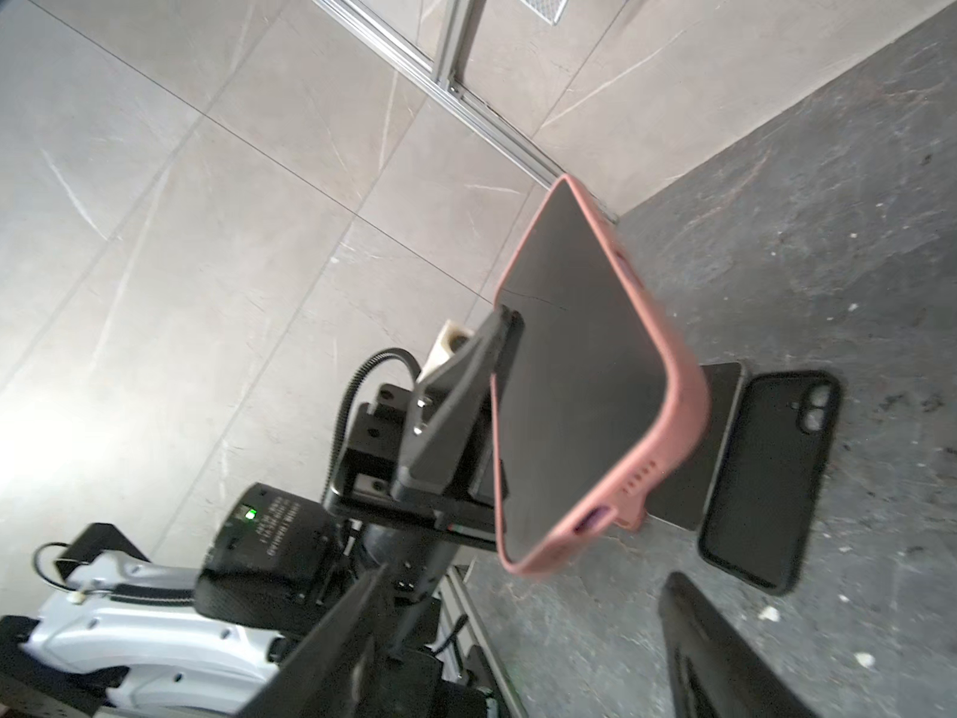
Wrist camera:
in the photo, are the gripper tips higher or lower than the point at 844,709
The gripper tips are higher in the photo.
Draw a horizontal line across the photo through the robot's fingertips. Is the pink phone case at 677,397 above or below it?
In the photo, the pink phone case at 677,397 is above the robot's fingertips.
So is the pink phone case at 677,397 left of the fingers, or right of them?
Looks like right.
